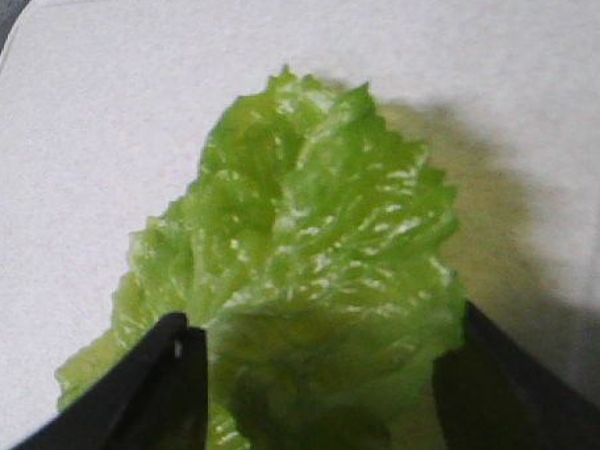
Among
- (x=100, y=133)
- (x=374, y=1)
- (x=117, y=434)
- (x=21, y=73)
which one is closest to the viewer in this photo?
(x=117, y=434)

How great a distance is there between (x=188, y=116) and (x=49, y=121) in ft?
0.286

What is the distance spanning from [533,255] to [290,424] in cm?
5.6

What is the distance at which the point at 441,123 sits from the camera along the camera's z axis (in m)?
0.148

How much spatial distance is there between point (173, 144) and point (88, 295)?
0.057 metres

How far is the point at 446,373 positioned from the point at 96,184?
0.160 m

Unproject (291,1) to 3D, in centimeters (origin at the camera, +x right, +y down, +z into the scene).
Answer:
(-0.3, -6.7, 19.2)

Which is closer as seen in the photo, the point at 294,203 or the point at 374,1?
the point at 294,203

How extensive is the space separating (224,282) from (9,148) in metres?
0.186

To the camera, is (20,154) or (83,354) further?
(20,154)

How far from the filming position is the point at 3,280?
9.95 inches

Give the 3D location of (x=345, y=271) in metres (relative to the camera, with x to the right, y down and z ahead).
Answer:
(0.008, 0.009, 0.121)

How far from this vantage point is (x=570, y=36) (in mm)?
133

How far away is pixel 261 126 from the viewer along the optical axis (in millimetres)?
156

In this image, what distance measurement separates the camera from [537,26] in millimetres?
139

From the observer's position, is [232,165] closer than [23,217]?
Yes

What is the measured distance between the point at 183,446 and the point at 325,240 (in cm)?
4.4

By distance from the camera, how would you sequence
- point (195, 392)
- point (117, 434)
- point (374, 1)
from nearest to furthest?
point (117, 434) → point (195, 392) → point (374, 1)

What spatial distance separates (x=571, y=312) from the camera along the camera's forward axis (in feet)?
0.395

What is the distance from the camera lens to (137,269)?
167 millimetres

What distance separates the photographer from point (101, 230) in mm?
222

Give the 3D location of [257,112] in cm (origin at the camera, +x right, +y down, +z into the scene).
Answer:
(-1.1, -2.8, 15.9)

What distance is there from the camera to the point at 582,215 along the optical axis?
123mm
